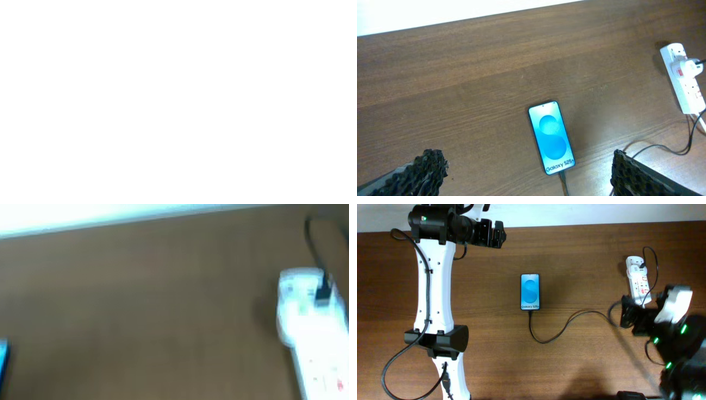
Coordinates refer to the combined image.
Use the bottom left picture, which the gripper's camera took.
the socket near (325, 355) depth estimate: 440 mm
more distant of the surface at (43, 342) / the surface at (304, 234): the surface at (304, 234)
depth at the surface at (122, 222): 668 mm
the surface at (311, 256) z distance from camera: 573 mm
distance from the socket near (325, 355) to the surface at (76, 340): 310 mm
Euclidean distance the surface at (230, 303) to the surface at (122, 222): 256 mm
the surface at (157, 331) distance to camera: 516 mm
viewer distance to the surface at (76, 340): 519 mm
